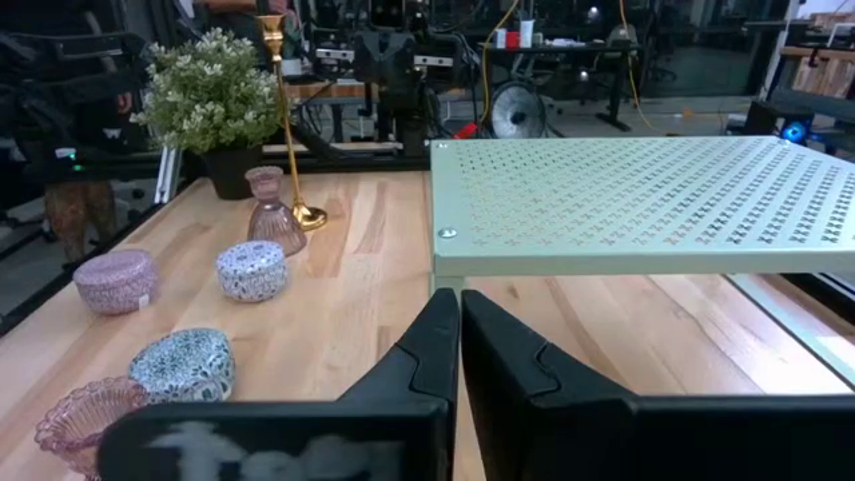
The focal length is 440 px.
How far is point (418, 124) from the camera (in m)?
0.72
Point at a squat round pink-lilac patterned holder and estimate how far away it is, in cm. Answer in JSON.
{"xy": [116, 275], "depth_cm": 38.0}
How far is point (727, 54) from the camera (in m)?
3.79
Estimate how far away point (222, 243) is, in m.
0.52
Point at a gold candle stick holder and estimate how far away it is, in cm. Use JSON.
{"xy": [310, 215], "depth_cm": 56.3}
